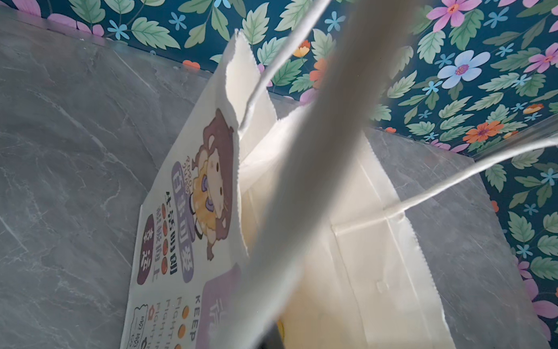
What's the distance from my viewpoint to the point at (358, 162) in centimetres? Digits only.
22.8

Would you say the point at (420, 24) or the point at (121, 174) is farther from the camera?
point at (420, 24)

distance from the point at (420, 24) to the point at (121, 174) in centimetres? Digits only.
52.8

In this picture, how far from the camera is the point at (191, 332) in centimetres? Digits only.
13.9

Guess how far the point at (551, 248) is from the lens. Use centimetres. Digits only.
68.8

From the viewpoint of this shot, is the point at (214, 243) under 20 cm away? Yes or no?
Yes.

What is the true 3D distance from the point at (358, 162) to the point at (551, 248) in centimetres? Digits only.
77.1

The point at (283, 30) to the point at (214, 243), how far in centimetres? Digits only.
42.4

